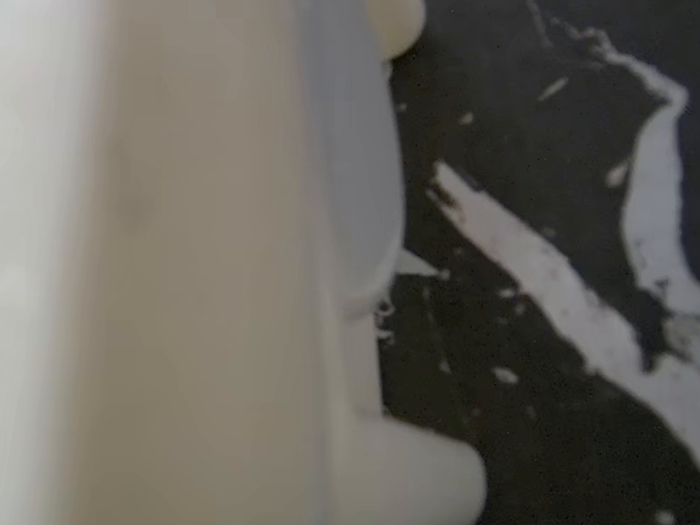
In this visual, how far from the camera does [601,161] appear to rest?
0.305ft

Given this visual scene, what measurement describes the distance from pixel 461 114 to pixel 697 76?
3.0cm

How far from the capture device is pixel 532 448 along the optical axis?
86mm

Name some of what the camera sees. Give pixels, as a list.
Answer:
- box [88, 218]

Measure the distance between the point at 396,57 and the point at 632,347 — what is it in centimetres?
6.0

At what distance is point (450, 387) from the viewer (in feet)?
0.304

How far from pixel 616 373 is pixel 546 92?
41 mm

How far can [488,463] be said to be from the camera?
0.088m

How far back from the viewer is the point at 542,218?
9.4 centimetres

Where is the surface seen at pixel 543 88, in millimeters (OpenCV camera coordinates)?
(28, -25, 100)

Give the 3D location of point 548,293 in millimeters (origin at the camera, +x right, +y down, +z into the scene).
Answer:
(27, 5, 91)

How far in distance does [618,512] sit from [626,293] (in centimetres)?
2.6

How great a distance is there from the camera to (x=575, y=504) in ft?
0.270

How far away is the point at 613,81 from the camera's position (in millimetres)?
95

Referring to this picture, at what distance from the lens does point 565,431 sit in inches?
3.35
